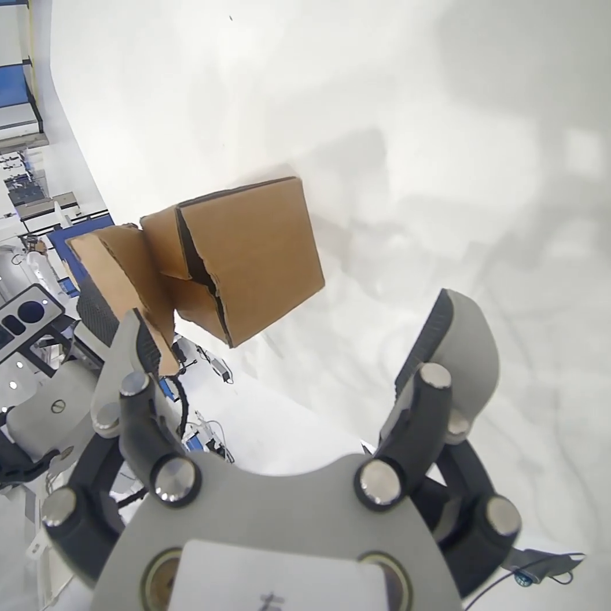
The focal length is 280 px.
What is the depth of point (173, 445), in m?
0.069
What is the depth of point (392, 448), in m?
0.066
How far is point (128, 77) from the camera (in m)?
0.286
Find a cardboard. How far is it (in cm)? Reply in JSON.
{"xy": [233, 260], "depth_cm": 15.2}
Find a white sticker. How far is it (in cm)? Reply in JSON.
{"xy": [223, 578], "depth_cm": 4.4}
